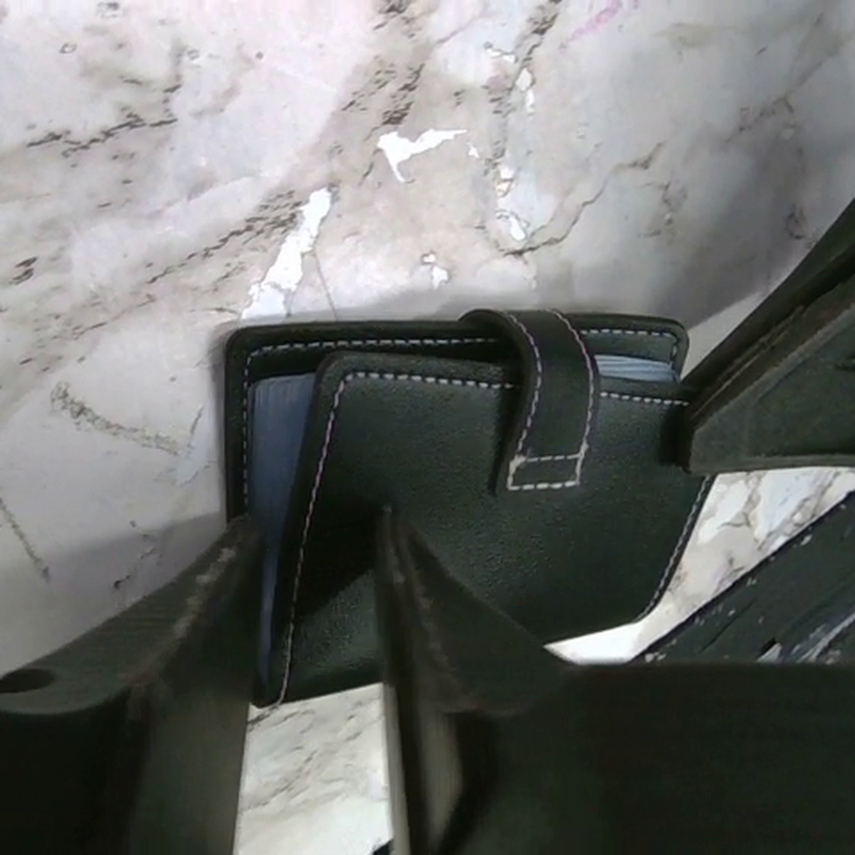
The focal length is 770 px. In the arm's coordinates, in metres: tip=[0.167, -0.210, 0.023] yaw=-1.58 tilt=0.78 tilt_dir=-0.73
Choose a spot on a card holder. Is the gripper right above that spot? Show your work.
Card holder: pixel (487, 423)
Spot straight below the gripper: (323, 534)
Offset right in the image ≈ 0.031 m
Offset up in the image ≈ 0.020 m
Image right, in the arm's axes = (cos(yaw), sin(yaw)) = (cos(-1.58), sin(-1.58)) = (-0.009, -1.000)
Image up, in the arm's axes = (-sin(yaw), cos(yaw)) = (1.000, -0.009)
Move = offset right × image right + offset up × image up = 0.031 × (-0.009, -1.000) + 0.020 × (1.000, -0.009) = (0.020, -0.031) m
Goal = tip + move = (0.167, -0.210) + (0.020, -0.031) = (0.187, -0.241) m
Distance to move = √(0.020² + (-0.031)²) = 0.037 m
Lined up (within 0.02 m)? 0.037 ≥ 0.02, so no
